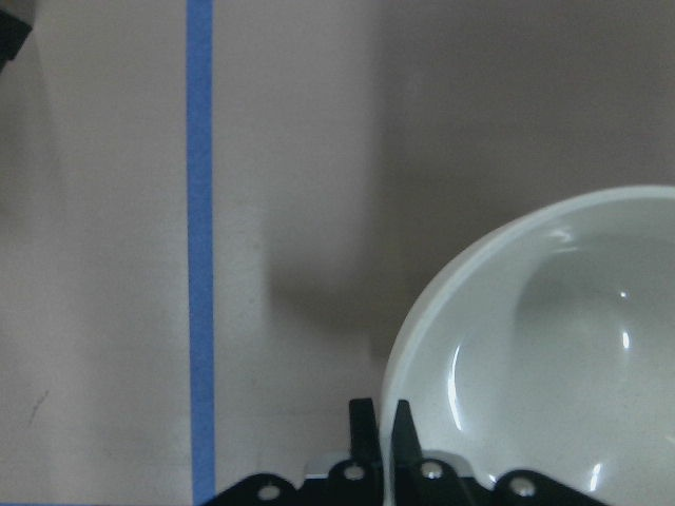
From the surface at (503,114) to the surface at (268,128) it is 10 centimeters.
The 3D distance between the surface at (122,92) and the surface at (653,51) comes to 21 centimeters.
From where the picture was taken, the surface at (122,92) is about 19 centimeters away.
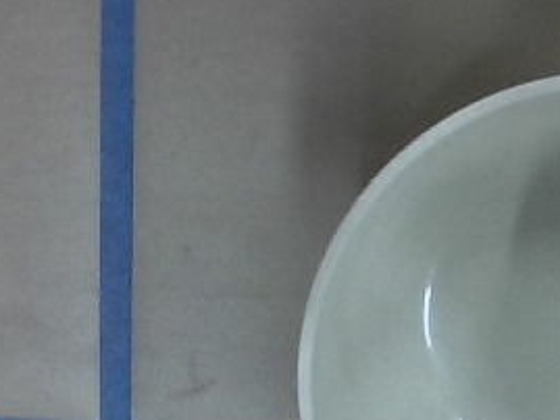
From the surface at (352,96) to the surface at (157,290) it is 9 centimeters.
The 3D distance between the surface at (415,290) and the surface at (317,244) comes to 3 centimeters.
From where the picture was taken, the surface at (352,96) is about 29 centimeters away.
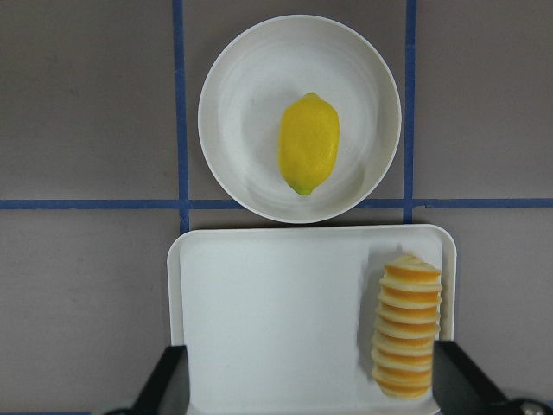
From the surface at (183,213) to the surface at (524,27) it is 40 centimeters.
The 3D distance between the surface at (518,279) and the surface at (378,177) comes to 21 centimeters.
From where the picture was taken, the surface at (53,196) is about 42 centimeters away.
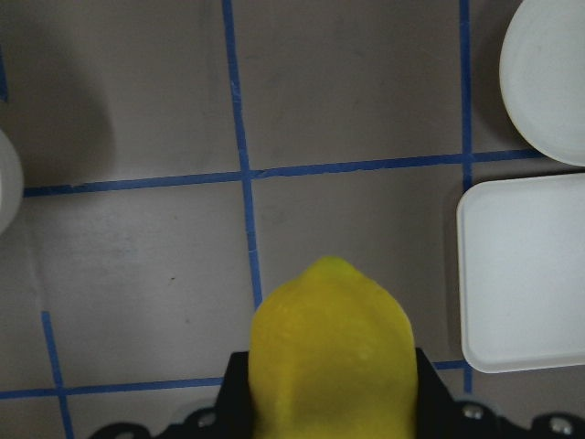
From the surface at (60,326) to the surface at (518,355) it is 53 centimeters.
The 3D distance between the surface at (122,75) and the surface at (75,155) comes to 10 centimeters.
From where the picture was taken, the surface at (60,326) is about 49 centimeters away.
